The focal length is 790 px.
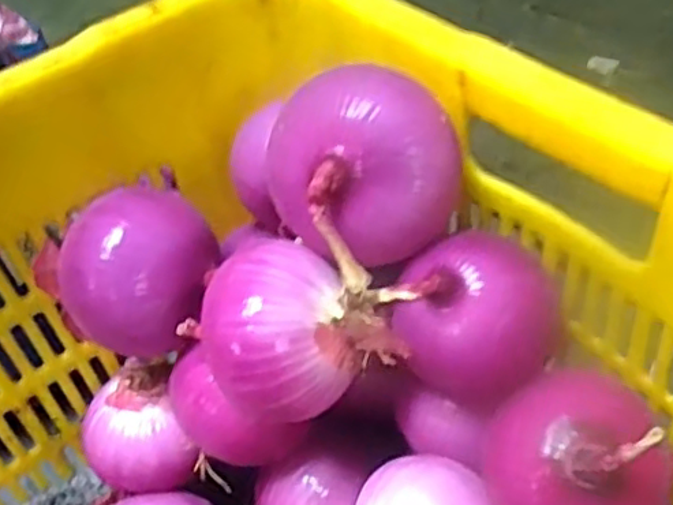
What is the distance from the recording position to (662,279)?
301mm

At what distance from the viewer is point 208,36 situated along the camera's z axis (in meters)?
0.431

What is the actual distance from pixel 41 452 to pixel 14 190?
0.563ft

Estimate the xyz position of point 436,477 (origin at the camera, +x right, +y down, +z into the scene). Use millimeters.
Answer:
(45, 101, 354)

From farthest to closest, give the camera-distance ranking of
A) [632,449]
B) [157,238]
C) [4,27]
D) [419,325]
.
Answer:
[4,27], [157,238], [419,325], [632,449]

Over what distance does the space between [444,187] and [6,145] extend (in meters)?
0.213

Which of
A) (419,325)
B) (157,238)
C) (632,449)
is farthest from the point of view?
(157,238)

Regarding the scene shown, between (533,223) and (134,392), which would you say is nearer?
(533,223)

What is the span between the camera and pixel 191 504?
1.475 ft

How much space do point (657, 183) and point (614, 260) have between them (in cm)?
5.0

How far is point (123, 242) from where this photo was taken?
400 millimetres

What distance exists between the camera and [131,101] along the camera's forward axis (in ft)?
1.396

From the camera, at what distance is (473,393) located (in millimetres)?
352

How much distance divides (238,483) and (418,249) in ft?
0.661

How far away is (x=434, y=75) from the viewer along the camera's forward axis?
0.357 meters

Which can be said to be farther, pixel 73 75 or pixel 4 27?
pixel 4 27

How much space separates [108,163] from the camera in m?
0.433

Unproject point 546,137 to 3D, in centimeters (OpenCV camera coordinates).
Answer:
(8.8, -4.8, 32.6)

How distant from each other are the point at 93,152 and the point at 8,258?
7.1cm

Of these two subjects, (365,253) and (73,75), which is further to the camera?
(73,75)

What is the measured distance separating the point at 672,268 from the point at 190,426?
24.1 cm

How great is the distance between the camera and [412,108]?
0.338m

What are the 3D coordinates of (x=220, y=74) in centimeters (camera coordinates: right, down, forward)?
(-6.4, -9.9, 44.4)
